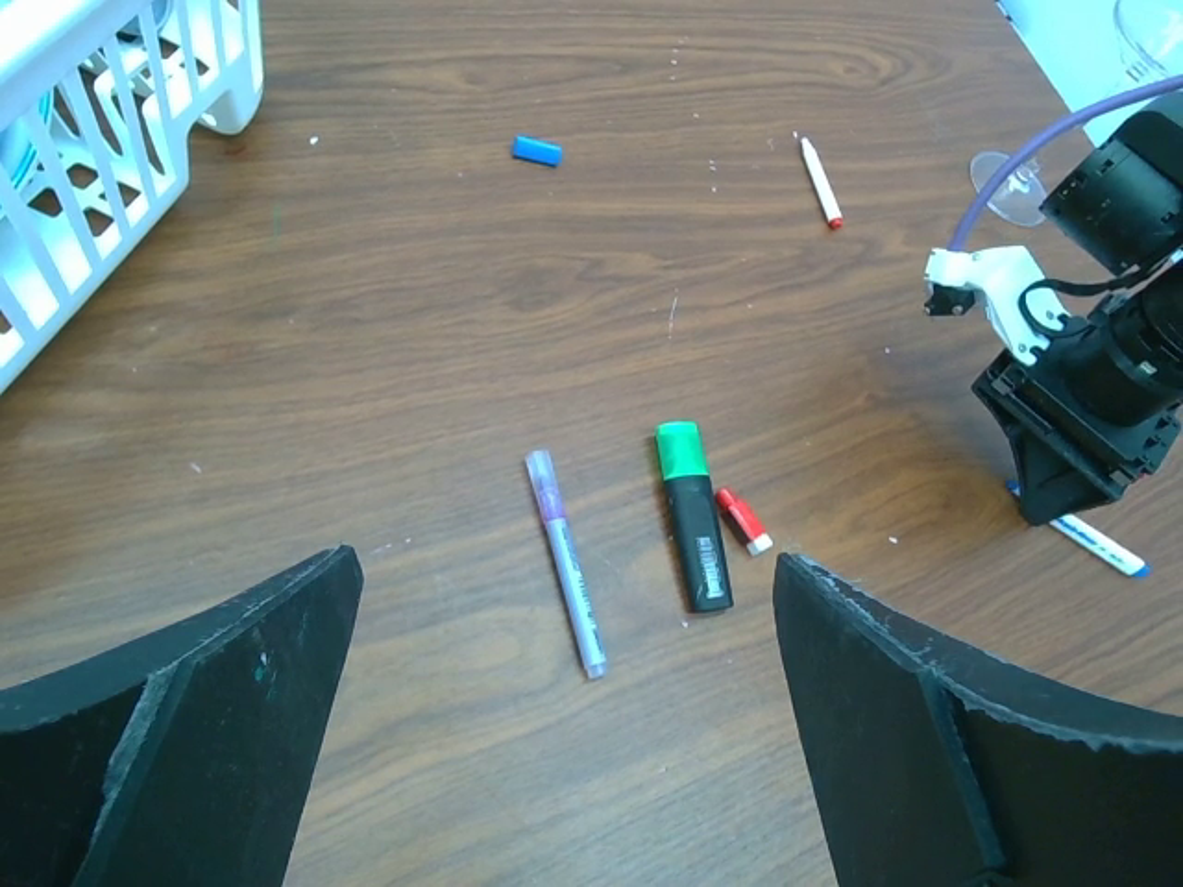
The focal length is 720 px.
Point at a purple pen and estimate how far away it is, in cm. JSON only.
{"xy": [570, 583], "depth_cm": 36.0}
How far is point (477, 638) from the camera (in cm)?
34.7
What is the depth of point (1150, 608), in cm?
47.8
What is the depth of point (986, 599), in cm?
44.2
